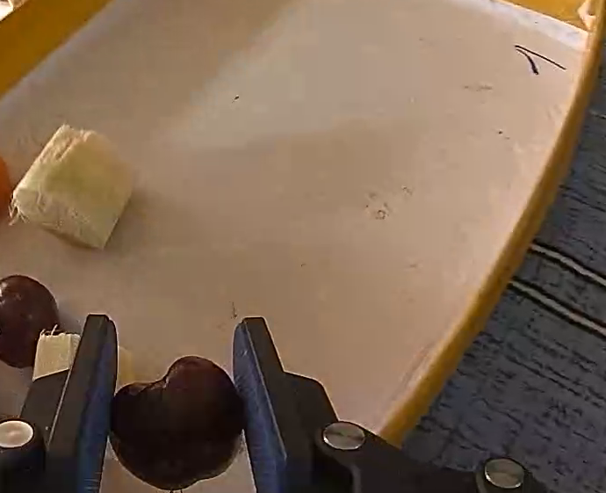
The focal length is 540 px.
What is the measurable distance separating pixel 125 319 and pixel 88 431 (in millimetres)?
92

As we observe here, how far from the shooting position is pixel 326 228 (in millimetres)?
179

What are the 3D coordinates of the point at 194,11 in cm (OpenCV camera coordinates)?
(-5.0, -11.6, 24.6)

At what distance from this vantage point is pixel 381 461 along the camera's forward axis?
0.258 ft

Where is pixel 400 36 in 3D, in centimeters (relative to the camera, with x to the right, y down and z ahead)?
(4.6, -8.8, 22.0)

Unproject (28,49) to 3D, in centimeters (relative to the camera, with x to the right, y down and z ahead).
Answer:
(-13.1, -9.6, 22.5)

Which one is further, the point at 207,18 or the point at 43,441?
the point at 207,18

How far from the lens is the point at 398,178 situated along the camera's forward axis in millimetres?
185

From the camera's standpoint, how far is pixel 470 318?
0.393ft

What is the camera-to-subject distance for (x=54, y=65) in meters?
0.237

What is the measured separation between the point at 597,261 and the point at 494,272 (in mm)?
68

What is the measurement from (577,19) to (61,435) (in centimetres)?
23.3

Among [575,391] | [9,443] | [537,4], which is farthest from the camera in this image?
[537,4]

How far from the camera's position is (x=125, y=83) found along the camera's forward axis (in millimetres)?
226

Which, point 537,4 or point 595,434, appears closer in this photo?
point 595,434

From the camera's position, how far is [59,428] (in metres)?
0.078

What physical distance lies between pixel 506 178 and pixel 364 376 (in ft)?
0.274

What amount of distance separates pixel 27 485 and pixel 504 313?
0.138 m

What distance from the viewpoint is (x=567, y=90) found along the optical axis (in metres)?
0.194

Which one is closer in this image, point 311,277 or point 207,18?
point 311,277

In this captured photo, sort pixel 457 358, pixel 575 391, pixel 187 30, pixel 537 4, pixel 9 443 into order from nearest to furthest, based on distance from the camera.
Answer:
pixel 9 443 → pixel 457 358 → pixel 575 391 → pixel 537 4 → pixel 187 30

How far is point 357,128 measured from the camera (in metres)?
0.198

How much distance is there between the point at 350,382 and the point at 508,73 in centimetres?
13.7
